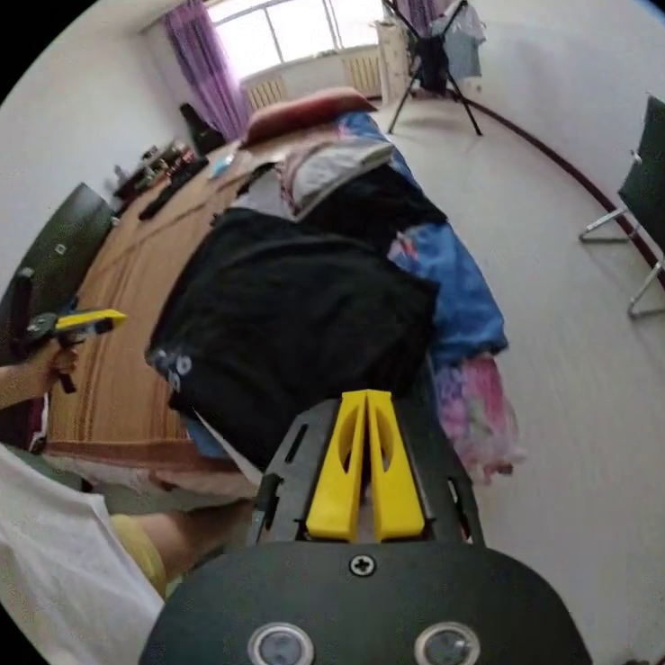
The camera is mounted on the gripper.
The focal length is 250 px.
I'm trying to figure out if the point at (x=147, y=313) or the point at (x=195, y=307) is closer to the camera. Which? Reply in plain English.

Weighing the point at (x=147, y=313) against the point at (x=195, y=307) for camera distance, the nearer is the point at (x=195, y=307).

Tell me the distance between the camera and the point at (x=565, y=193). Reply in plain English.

From the viewpoint of this photo, the point at (x=565, y=193) is 113.8 cm away.

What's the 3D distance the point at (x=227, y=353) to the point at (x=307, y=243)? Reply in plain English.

The vector from the point at (x=227, y=353) to the point at (x=307, y=243) has a length of 16.5 cm.

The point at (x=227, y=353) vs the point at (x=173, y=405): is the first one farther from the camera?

no

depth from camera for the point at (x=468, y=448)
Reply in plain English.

From where the picture was taken, the point at (x=468, y=448) is about 30.9 cm away.

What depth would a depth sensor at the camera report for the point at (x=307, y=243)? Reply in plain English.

From where the picture was taken, the point at (x=307, y=243) is about 31.6 cm away.

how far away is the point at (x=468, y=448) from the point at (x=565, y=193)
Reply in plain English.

The 3D distance between the point at (x=565, y=193) and the point at (x=468, y=448) comes to 198.8 cm.

